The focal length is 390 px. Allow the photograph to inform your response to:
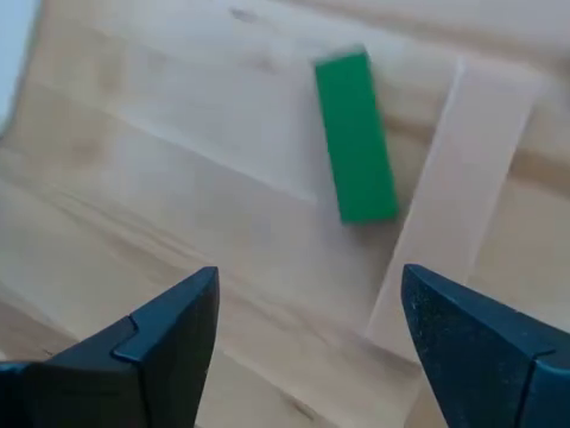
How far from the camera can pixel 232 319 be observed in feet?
0.662

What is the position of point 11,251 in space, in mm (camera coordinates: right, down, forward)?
(-187, 26, 257)

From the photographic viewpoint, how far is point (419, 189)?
0.161 m

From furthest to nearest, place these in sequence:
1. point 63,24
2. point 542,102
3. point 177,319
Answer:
point 63,24 → point 542,102 → point 177,319

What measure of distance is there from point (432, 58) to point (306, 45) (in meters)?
0.060

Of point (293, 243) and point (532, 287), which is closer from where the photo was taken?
point (532, 287)

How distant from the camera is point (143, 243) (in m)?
0.221

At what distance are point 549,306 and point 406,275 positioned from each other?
0.308ft

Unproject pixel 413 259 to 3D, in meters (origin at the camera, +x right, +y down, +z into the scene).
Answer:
(0.054, 0.019, 0.162)

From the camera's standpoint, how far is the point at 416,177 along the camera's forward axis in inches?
6.84

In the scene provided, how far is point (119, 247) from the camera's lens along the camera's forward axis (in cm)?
22.7

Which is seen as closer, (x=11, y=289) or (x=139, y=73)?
(x=139, y=73)

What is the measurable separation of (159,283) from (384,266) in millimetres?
124

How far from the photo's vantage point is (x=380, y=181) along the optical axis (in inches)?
6.50

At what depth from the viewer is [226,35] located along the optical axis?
206 millimetres

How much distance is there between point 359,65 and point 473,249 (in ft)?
0.297

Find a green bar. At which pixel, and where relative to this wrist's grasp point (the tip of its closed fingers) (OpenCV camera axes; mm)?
(354, 137), offset (22, -52, 60)

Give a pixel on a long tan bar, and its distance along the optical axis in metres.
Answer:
(455, 207), 0.155 metres

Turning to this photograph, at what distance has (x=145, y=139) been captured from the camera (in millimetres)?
222
